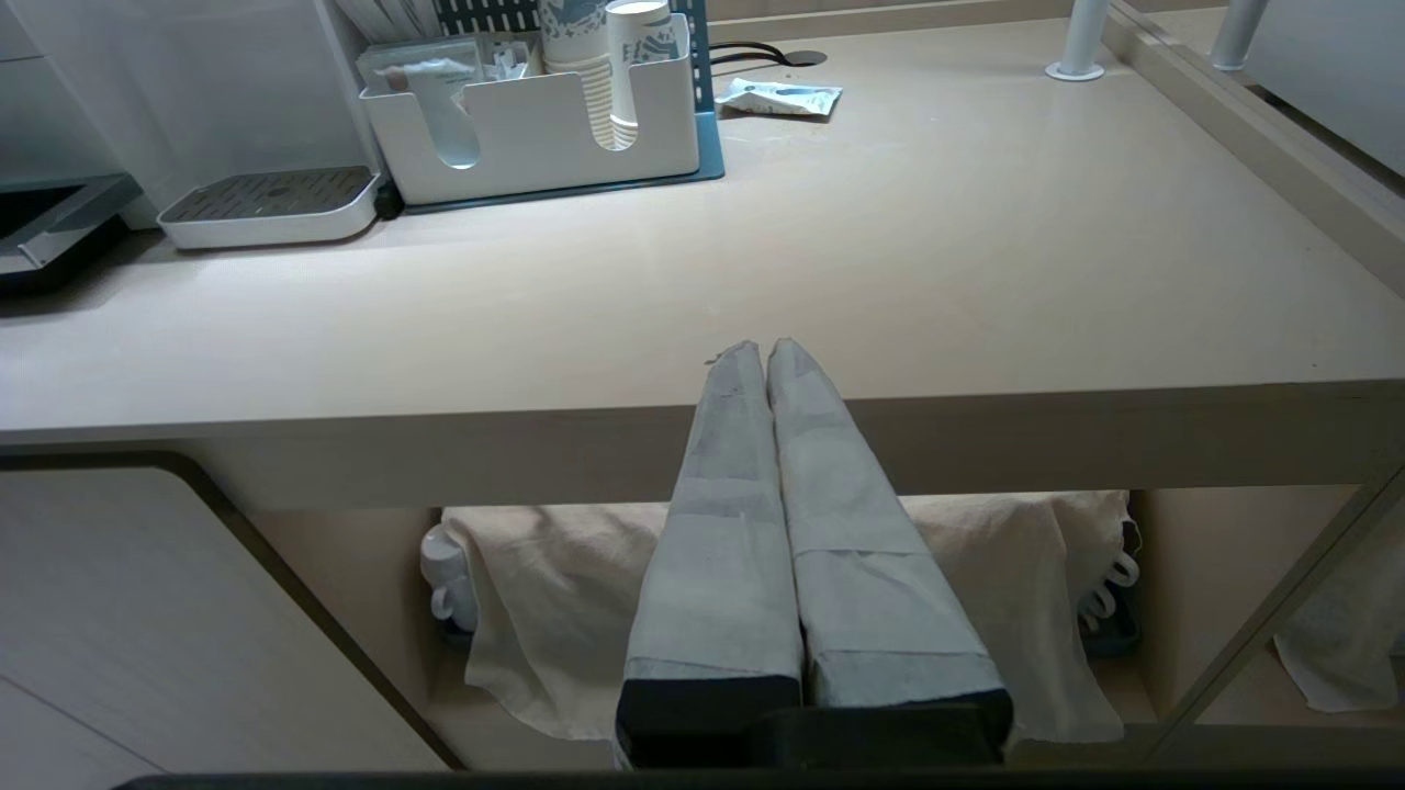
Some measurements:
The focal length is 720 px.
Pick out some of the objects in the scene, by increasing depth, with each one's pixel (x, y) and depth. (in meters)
1. white plastic organizer: [534, 134]; 0.632 m
2. white sachet packet: [742, 94]; 0.756 m
3. beige cloth: [1336, 647]; 0.763 m
4. beige cloth: [557, 588]; 0.801 m

